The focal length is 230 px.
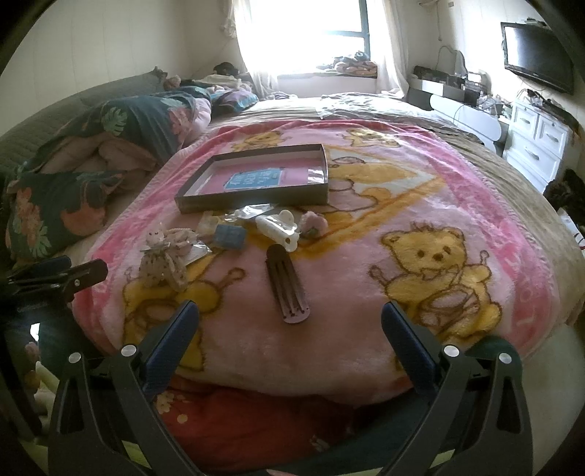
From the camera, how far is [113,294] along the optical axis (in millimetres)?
278

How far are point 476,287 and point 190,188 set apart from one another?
566mm

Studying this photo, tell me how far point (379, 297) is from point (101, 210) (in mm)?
685

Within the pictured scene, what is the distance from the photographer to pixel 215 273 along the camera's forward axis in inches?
11.07

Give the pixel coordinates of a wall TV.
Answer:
(536, 68)

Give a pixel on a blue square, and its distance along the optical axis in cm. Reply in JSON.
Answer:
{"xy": [229, 237], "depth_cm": 29.6}

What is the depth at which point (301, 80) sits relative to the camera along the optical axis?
93.18 inches

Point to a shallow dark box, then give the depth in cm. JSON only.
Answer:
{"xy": [256, 201], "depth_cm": 39.1}

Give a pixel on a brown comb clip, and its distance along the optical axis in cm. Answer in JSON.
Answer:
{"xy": [287, 284], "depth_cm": 25.4}

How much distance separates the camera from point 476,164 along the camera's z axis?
0.507 m

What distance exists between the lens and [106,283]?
0.294 meters

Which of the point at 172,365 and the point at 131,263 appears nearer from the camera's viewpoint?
the point at 172,365

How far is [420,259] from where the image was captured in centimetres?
26.7

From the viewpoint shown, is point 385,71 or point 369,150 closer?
point 369,150

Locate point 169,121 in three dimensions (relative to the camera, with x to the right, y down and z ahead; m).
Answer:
(-0.408, -0.403, 0.599)

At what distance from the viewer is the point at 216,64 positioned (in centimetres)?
214.3

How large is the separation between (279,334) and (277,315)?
22 millimetres

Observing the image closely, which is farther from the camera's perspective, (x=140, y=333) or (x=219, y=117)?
(x=219, y=117)

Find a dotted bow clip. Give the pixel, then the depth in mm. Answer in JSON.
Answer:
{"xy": [165, 258], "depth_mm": 263}

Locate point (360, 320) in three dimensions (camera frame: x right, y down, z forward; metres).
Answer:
(0.077, 0.088, 0.226)

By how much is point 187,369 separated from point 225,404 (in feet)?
0.224

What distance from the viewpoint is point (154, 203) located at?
483 mm
